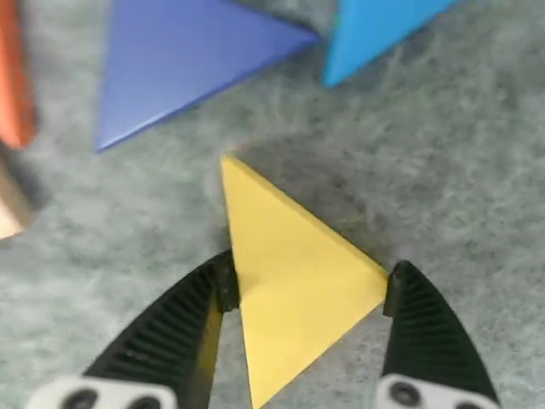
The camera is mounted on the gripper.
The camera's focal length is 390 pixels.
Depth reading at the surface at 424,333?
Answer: 0.09 metres.
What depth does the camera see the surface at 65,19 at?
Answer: 0.10 metres.
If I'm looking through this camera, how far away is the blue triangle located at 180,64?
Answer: 0.10 metres.
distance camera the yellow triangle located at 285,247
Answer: 0.11 metres.
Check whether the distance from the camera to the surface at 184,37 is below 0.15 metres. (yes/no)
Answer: Yes.
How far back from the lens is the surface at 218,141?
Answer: 0.11 metres.
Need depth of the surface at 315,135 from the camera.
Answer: 0.11 metres.
